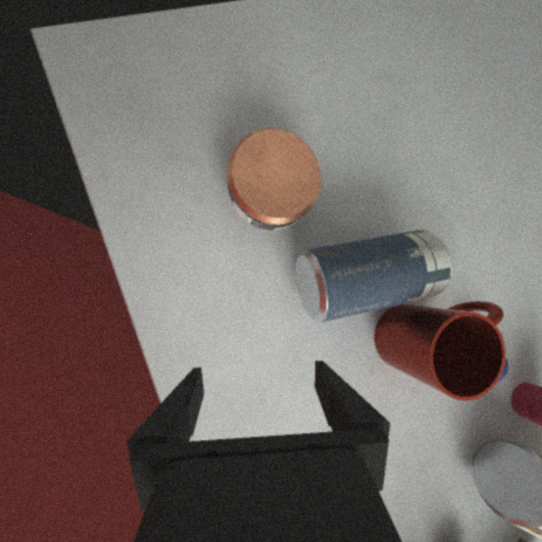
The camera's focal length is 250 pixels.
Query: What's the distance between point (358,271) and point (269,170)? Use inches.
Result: 4.5
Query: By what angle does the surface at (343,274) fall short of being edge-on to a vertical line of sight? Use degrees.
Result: 78
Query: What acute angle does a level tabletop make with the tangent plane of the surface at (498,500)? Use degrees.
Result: 90
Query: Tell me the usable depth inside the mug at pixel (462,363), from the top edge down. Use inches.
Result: 2.6
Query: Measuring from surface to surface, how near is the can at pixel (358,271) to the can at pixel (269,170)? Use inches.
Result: 1.1
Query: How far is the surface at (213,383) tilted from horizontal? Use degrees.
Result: 0
